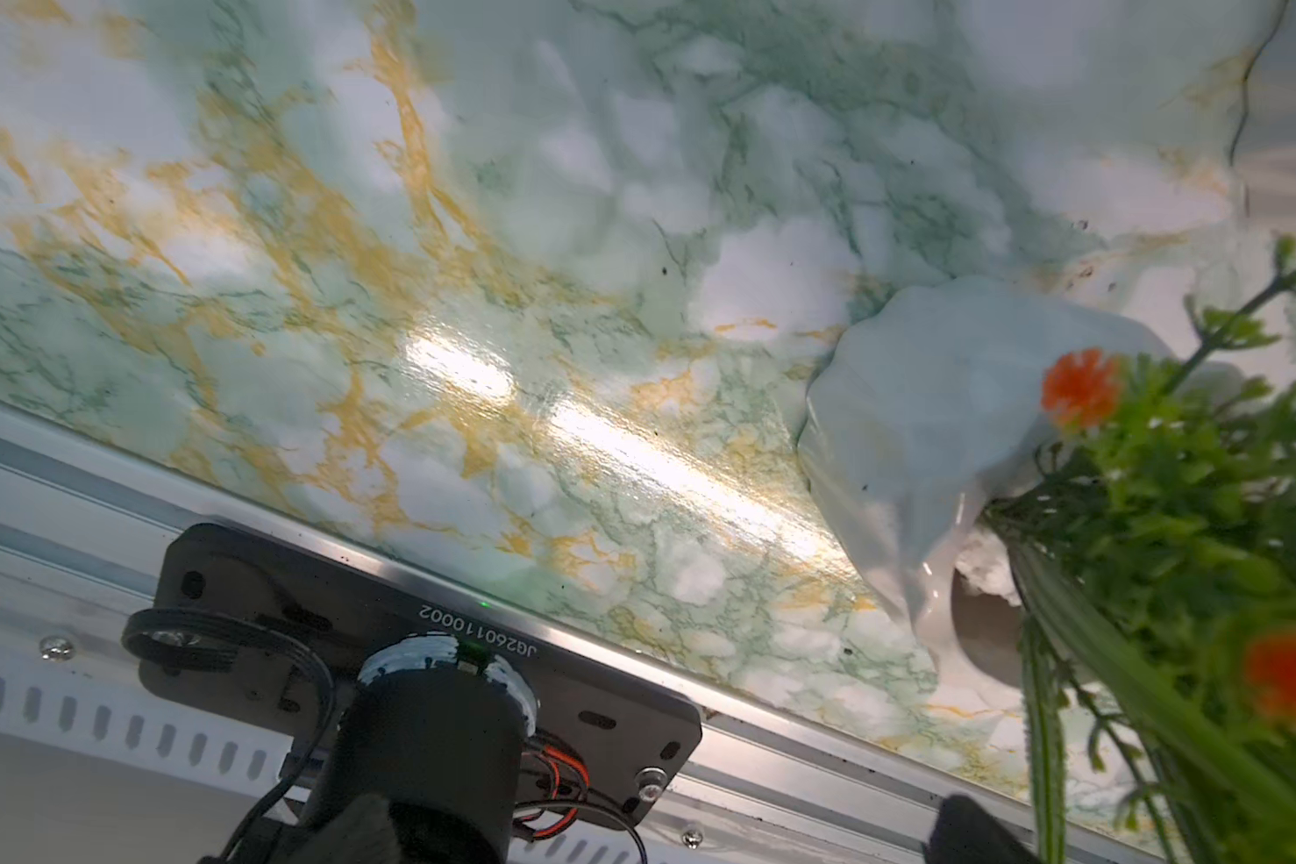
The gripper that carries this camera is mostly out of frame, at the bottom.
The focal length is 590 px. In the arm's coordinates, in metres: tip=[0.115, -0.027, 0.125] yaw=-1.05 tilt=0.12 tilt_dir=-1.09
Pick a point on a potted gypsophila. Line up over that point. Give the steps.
Potted gypsophila: at (1234, 539)
Going straight down, the gripper lands at: (609, 483)
Error right in the image ≈ 0.091 m
Error up in the image ≈ 0.041 m (measured parallel to the ground, though from here the point appears below the landing spot)
Image right, in the arm's axes = (cos(yaw), sin(yaw)) = (cos(-1.05), sin(-1.05)) = (0.498, -0.867)
Image up, in the arm's axes = (-sin(yaw), cos(yaw)) = (0.867, 0.498)
Move = error right × image right + error up × image up = 0.091 × (0.498, -0.867) + 0.041 × (0.867, 0.498) = (0.081, -0.058) m
Goal = tip + move = (0.115, -0.027) + (0.081, -0.058) = (0.196, -0.085) m
Distance to move = √(0.081² + (-0.058)²) = 0.100 m
Lined up before moving (within 0.02 m)? 0.100 ≥ 0.02, so no
